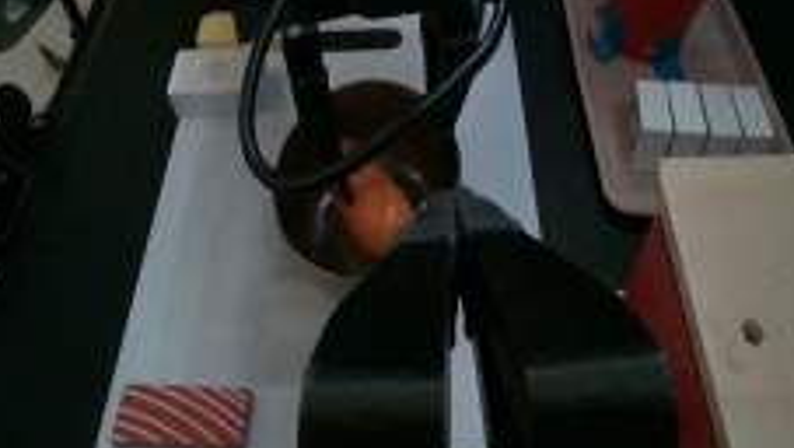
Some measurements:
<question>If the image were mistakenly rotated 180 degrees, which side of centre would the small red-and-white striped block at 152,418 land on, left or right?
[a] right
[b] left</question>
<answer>[a] right</answer>
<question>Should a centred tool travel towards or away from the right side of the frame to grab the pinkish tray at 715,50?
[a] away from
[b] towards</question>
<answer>[b] towards</answer>
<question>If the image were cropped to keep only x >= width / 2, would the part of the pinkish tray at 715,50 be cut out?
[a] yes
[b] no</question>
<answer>[b] no</answer>
